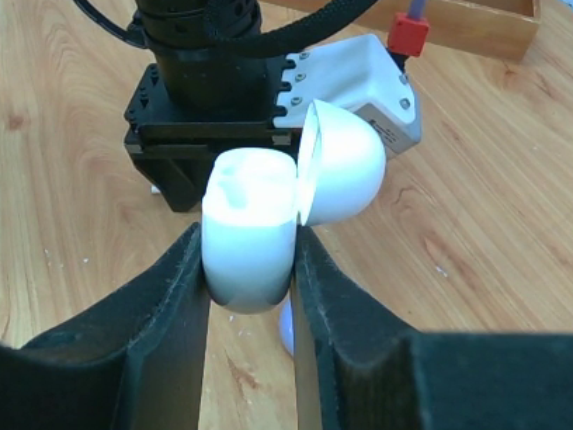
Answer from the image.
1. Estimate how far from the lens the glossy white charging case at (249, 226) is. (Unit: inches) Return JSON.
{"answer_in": 4.3}
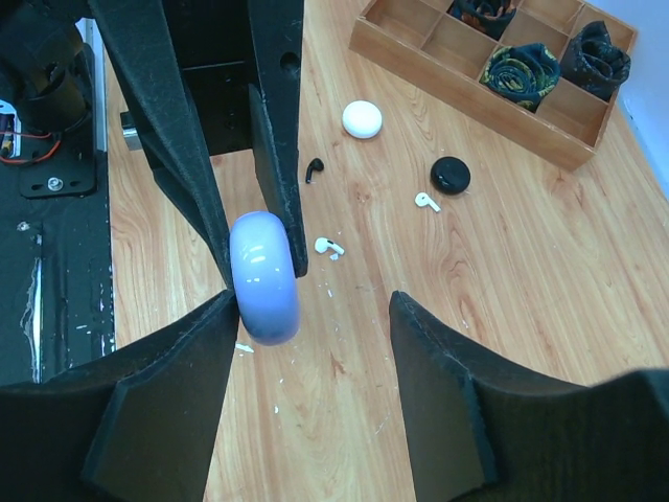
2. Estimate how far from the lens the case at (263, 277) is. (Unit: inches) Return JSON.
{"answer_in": 5.2}
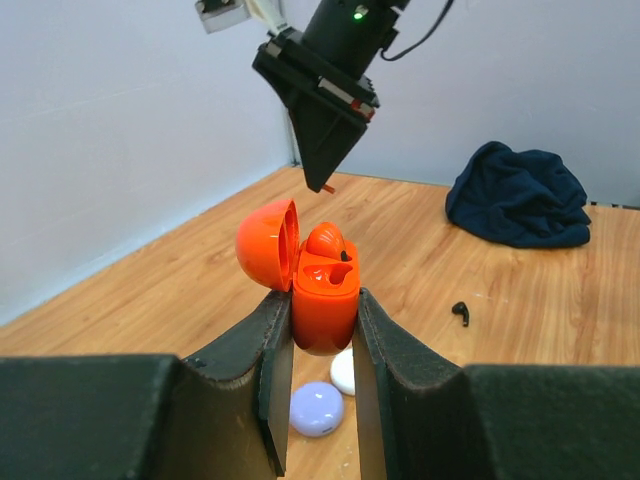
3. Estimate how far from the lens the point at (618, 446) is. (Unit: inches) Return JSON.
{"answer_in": 1.2}
